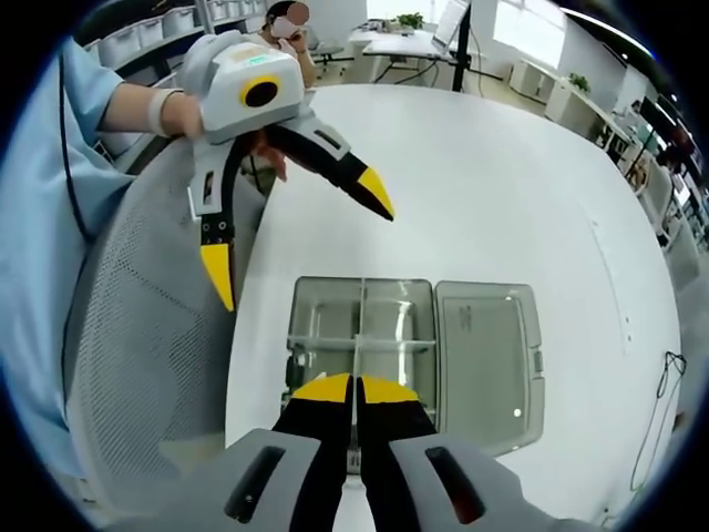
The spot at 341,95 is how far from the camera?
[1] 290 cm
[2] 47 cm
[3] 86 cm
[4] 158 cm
2
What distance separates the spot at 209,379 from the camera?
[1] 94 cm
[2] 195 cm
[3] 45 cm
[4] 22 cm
4
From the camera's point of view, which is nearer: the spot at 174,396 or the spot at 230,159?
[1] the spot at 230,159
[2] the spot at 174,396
1
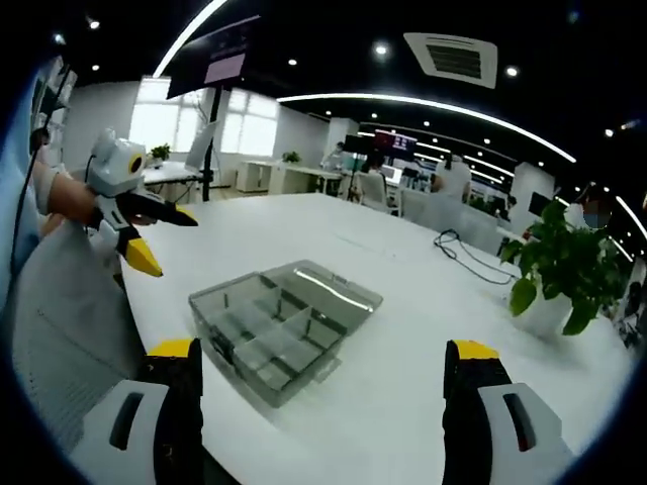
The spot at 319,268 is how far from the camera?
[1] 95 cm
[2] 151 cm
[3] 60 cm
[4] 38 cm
4
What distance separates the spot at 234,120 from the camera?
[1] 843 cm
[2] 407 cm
2
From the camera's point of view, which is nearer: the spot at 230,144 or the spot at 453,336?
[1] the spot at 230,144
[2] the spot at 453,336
2
